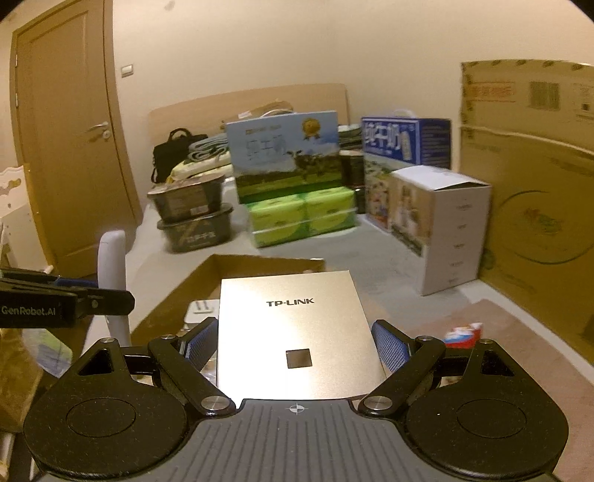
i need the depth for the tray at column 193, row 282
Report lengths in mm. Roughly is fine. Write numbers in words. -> four hundred forty-nine millimetres
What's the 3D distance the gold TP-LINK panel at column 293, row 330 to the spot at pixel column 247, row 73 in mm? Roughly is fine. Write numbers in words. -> one thousand eight hundred sixty-two millimetres
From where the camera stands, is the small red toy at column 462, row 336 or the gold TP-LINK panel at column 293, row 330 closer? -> the gold TP-LINK panel
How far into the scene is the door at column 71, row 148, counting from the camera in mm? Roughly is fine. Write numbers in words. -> one thousand two hundred eighty-four millimetres
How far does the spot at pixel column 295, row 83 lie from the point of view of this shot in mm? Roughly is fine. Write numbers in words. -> one thousand six hundred seventeen millimetres
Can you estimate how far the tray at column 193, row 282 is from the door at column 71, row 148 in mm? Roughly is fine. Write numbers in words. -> one thousand seven hundred forty-four millimetres
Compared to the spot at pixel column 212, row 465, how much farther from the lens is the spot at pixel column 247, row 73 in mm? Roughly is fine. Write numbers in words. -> one thousand four hundred fifty-eight millimetres
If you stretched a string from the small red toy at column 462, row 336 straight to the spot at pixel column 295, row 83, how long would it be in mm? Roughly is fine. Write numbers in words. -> one thousand eight hundred fifty-one millimetres
